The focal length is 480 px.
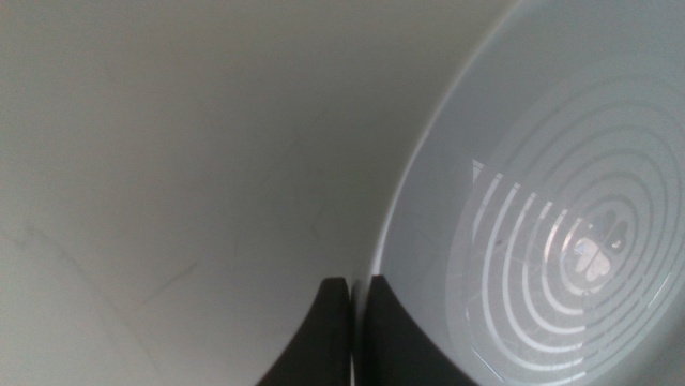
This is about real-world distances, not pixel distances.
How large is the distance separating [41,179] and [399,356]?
0.112 m

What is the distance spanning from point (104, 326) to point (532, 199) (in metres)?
0.128

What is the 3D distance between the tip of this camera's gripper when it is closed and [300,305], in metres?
0.054

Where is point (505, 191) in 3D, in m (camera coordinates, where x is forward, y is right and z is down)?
(0.122, 0.040, -0.001)

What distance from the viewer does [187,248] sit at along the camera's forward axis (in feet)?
0.497

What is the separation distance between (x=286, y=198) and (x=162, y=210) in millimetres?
38

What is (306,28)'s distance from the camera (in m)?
0.155

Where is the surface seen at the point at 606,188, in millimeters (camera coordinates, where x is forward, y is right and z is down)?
(132, 70, -2)

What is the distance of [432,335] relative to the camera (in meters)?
0.132

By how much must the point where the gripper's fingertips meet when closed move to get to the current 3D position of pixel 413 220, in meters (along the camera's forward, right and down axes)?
(0.002, 0.013, -0.022)

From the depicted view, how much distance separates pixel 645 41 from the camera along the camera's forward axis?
12.2cm

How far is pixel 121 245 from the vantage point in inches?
5.69

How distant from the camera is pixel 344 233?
0.555 feet

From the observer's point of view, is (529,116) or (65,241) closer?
(529,116)

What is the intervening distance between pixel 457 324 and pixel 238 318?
0.236 ft

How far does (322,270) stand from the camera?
6.64 inches

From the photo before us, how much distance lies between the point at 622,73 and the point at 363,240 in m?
0.093

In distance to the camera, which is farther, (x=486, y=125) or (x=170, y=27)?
(x=170, y=27)

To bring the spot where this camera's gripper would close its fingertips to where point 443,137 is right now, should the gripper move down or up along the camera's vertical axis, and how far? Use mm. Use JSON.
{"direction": "up", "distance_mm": 42}

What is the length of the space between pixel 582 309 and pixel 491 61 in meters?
0.082

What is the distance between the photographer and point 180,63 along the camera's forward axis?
0.143 meters

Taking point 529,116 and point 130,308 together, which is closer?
point 529,116

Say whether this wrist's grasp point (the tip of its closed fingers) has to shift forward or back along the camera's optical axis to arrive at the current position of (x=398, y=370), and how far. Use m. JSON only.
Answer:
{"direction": "back", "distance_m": 0.042}

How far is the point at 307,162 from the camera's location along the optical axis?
16.1cm

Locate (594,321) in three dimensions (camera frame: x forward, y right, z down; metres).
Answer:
(0.151, 0.076, 0.039)
